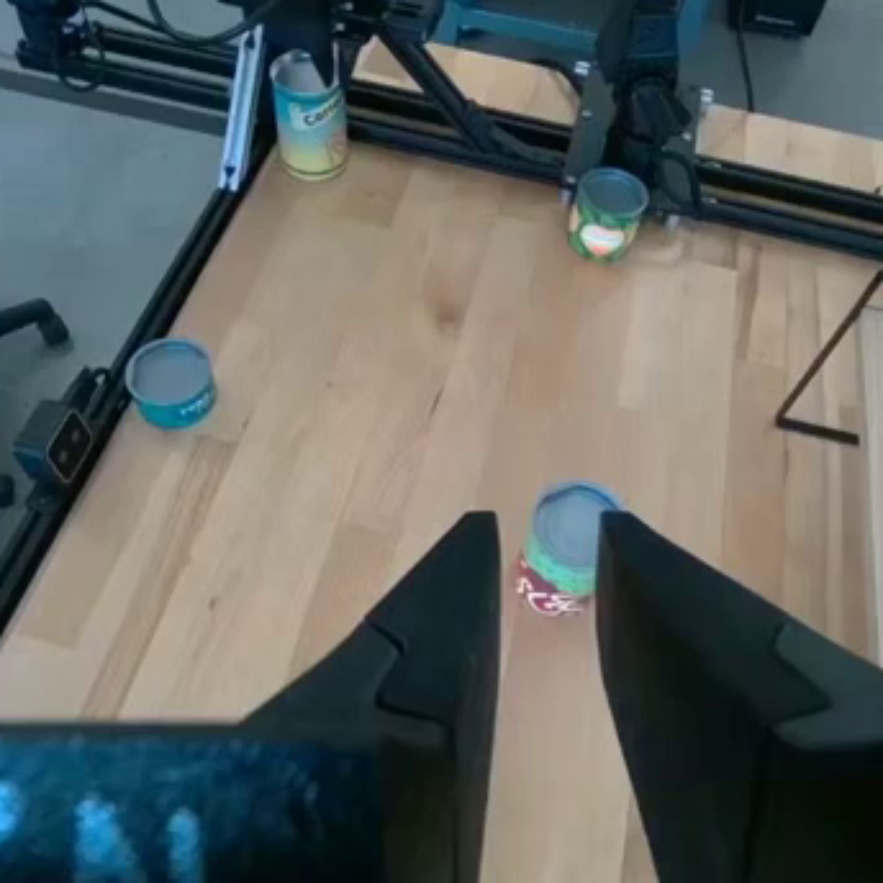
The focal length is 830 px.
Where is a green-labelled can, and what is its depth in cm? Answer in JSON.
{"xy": [612, 193], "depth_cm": 75.4}
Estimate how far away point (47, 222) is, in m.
1.847
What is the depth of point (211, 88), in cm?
85.5
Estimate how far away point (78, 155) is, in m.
1.981
